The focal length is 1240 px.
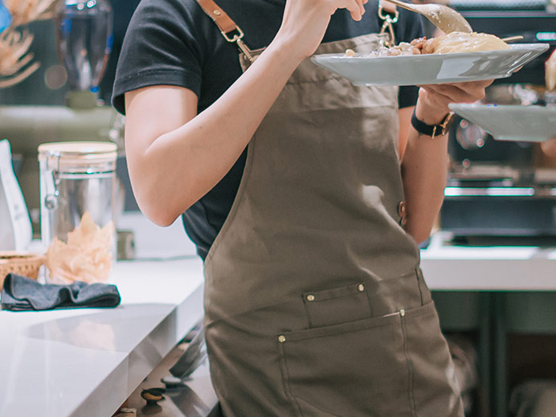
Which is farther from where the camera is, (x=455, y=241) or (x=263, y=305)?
(x=455, y=241)

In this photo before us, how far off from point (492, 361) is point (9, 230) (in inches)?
49.8

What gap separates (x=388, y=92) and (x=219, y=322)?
454 millimetres

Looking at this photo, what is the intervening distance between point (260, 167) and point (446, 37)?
338mm

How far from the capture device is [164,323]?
211 cm

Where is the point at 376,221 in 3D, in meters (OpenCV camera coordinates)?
(0.15, 0.02, 1.93)

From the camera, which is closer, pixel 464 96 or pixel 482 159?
pixel 464 96

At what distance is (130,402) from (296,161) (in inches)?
19.7

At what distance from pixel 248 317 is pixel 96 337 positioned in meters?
0.26

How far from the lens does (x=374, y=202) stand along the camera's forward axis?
1.92 metres

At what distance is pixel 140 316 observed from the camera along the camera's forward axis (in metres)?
2.12

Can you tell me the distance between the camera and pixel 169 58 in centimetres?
178

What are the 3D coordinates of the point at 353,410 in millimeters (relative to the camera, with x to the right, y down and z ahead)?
(113, 304, 1896)

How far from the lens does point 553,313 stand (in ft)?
9.75

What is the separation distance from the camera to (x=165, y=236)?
9.60 feet

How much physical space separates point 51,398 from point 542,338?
6.39ft

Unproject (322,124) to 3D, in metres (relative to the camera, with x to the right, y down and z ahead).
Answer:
(0.07, -0.13, 1.90)

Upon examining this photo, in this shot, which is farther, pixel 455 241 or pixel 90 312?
pixel 455 241

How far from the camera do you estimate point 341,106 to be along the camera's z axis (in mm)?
1916

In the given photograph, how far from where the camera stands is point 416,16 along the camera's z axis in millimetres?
2102

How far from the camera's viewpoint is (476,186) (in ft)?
10.1
